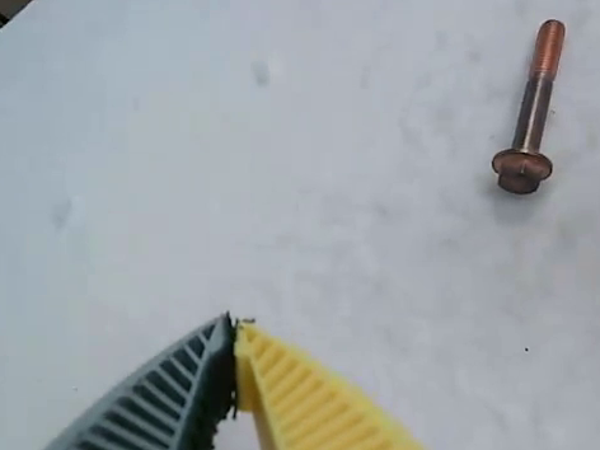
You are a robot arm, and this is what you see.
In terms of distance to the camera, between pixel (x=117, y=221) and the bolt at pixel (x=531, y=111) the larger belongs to pixel (x=117, y=221).
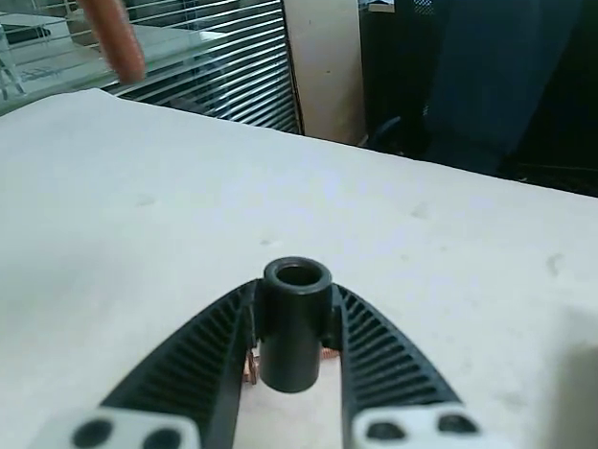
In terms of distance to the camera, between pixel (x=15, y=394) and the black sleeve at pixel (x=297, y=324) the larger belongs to pixel (x=15, y=394).
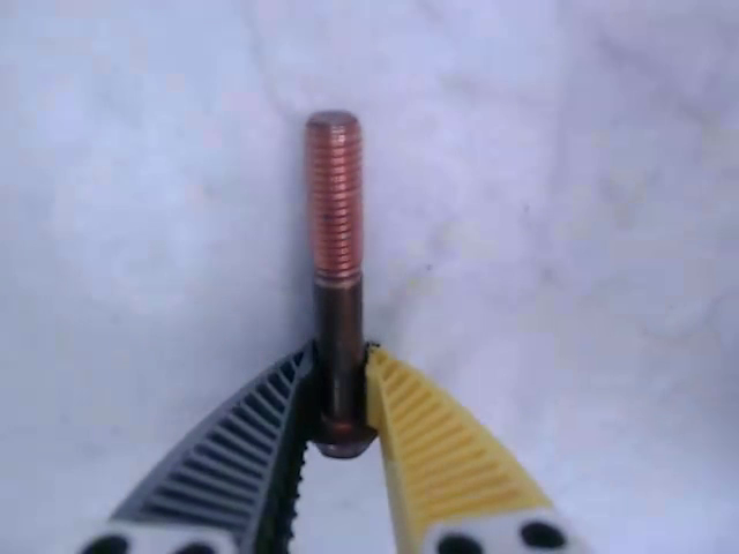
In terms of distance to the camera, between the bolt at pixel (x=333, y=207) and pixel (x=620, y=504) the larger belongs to pixel (x=620, y=504).
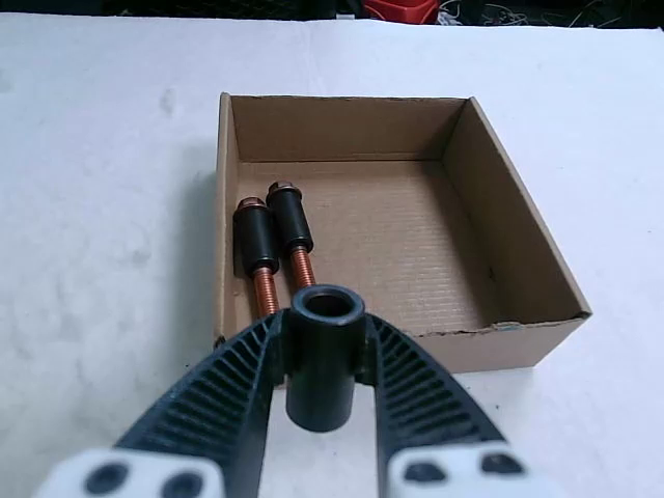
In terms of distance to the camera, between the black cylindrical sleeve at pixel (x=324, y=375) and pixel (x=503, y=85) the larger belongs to pixel (x=503, y=85).
